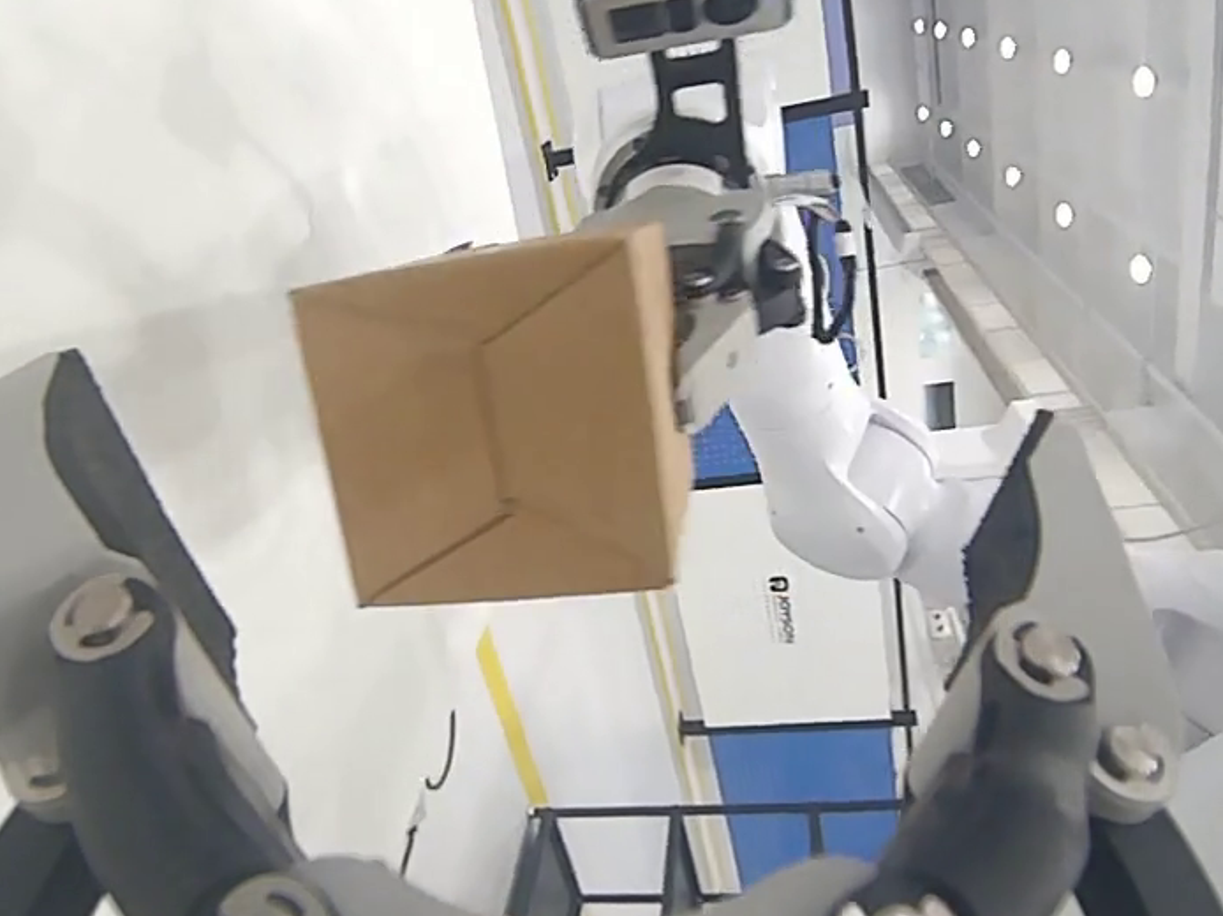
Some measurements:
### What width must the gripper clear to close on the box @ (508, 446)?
Looks like 8.5 centimetres.

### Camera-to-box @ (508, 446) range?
About 19.6 centimetres.

